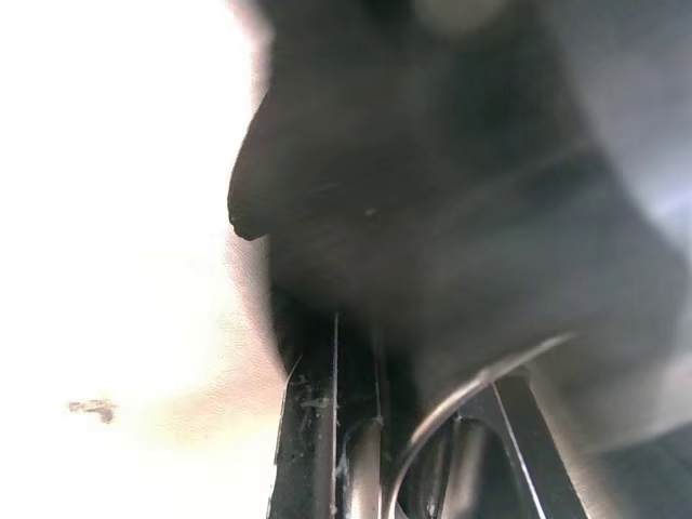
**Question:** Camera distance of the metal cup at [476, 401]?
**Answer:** 6.2 cm

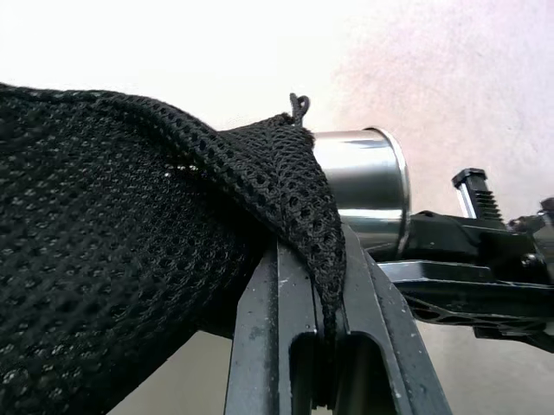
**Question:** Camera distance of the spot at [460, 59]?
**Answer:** 24.8 cm

